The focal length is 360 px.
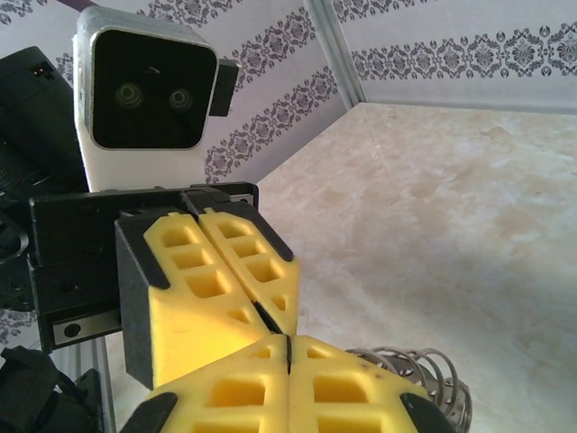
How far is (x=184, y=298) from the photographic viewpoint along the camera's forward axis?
0.098m

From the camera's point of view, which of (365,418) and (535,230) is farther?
(535,230)

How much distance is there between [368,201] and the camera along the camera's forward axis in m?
0.536

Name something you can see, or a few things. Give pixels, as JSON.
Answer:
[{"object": "rings", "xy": [416, 372]}]

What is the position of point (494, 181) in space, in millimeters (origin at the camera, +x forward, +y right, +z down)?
(448, 262, -49)

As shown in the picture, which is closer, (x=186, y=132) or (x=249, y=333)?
(x=249, y=333)

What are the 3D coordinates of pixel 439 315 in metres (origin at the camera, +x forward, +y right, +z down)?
(0.349, 0.149, 0.094)

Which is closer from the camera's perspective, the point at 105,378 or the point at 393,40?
the point at 105,378

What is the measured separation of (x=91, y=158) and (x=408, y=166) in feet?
1.641

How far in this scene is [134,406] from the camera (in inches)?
17.43

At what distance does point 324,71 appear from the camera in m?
0.818

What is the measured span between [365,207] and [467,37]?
12.73 inches

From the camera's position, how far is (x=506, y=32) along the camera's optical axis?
50.9 cm

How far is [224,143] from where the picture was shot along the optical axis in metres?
0.753

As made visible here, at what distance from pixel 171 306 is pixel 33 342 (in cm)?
77.0

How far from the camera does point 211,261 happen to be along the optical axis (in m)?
0.114

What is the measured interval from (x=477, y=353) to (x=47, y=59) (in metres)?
0.374

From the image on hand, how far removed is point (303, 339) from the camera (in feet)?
0.285
